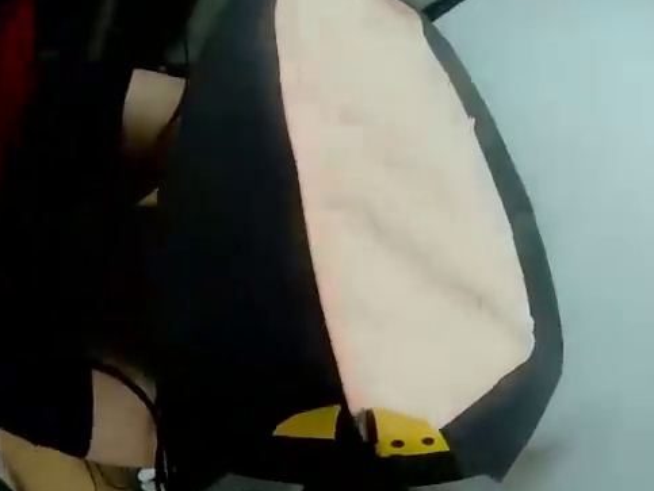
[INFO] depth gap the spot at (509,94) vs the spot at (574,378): 7.8 inches
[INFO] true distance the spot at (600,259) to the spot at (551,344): 9.6 inches
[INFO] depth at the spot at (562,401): 16.3 inches
